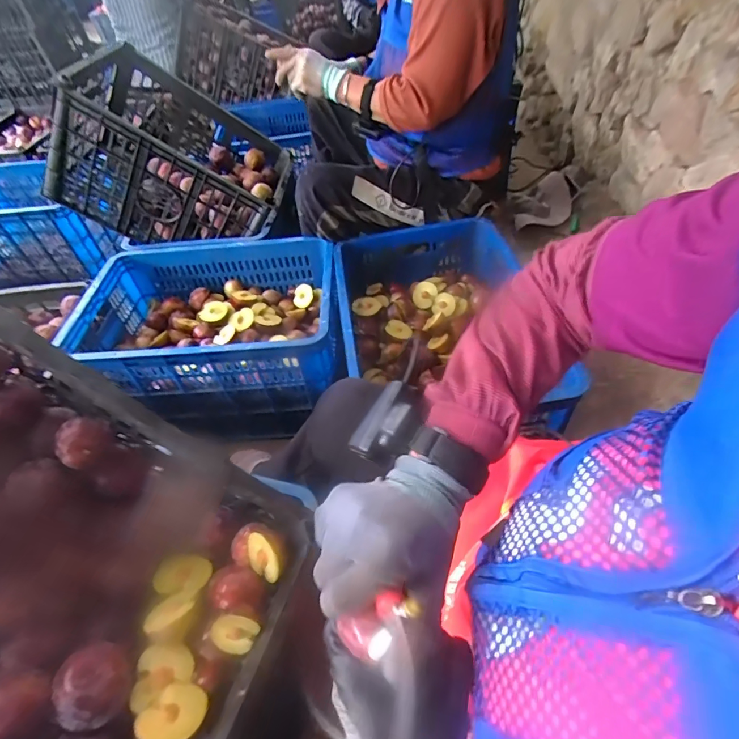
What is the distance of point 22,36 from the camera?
1.688 meters

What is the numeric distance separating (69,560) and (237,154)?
109.6 centimetres

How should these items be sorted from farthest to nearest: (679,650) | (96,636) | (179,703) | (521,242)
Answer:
(521,242) → (96,636) → (179,703) → (679,650)

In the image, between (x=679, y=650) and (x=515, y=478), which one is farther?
(x=515, y=478)

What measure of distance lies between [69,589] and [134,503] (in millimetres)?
107

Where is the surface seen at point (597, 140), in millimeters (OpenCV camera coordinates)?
(694, -699, 1328)

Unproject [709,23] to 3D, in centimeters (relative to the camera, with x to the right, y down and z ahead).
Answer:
(65.5, -66.6, 83.8)

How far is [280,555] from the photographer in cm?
49.1

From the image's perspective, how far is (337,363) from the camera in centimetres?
89.3

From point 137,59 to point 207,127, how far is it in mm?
203

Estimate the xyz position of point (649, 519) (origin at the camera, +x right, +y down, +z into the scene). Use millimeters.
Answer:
(127, 68, 197)

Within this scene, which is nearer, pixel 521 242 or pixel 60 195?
pixel 60 195

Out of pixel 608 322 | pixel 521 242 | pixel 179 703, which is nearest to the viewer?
pixel 608 322

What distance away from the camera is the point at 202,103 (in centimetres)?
112.6

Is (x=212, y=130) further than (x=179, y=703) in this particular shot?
Yes

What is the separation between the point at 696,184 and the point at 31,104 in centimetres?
252.0

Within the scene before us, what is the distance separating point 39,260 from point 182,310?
75.2cm

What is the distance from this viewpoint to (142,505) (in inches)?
21.34

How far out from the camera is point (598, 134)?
1.327 metres

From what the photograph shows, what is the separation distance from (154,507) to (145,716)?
216 millimetres

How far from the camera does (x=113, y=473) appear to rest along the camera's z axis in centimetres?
51.3

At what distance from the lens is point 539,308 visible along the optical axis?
33.8 centimetres

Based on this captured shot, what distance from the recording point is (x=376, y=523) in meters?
0.279
